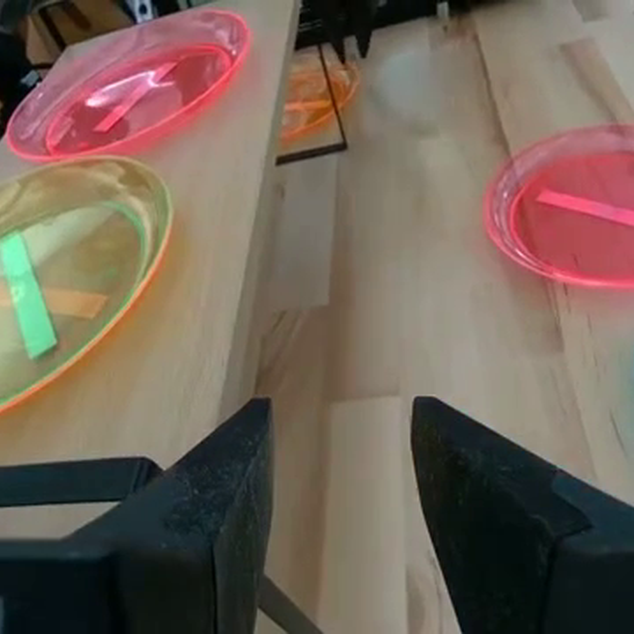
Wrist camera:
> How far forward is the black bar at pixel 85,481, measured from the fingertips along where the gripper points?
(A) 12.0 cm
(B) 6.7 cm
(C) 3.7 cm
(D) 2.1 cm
(D)
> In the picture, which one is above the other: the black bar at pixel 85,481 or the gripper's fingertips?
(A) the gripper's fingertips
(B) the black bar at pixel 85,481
(A)
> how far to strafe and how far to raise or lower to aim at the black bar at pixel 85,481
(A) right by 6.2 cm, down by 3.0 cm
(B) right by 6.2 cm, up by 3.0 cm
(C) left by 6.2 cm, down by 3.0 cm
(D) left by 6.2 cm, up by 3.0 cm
(C)
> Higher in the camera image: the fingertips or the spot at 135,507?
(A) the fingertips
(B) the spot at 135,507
(A)
